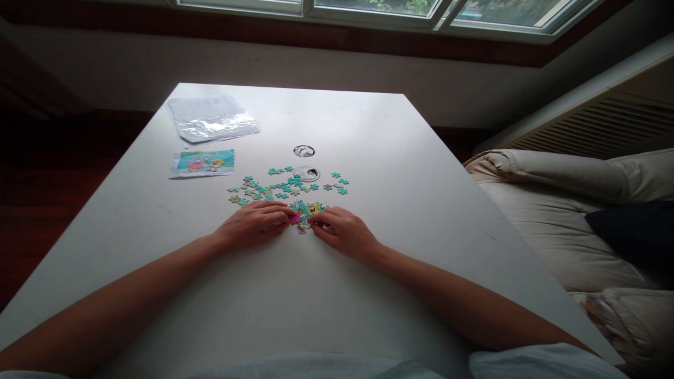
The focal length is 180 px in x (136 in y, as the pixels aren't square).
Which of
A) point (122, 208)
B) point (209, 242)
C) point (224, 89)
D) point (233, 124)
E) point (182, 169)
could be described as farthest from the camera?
point (224, 89)

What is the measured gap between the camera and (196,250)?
23.2cm

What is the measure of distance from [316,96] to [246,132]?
380 mm

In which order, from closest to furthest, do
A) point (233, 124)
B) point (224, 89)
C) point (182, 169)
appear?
point (182, 169)
point (233, 124)
point (224, 89)

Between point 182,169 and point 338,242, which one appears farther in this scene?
point 182,169

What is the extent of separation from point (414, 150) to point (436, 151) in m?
0.069

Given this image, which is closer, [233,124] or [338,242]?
[338,242]

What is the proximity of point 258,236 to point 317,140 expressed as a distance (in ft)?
1.285

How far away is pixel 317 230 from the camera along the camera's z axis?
0.325 meters

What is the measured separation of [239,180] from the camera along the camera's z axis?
1.250 ft

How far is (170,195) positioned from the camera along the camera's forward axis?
0.312 m

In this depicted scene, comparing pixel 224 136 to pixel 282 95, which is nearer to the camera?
pixel 224 136

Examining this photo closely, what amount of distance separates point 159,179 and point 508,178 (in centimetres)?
165.9

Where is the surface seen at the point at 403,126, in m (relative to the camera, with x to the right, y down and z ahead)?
(0.218, -0.289, 0.673)

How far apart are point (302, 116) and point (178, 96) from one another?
0.440 metres

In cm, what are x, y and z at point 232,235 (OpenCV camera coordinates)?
(-16.7, 9.9, 25.6)

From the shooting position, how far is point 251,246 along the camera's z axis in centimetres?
26.6

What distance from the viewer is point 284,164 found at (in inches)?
17.21

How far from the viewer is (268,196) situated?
373mm

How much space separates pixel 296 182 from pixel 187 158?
0.956ft

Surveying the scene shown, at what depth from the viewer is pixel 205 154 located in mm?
394

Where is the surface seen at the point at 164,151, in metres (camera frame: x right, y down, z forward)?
(-0.441, -0.130, 0.367)

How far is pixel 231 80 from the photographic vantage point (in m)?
1.120
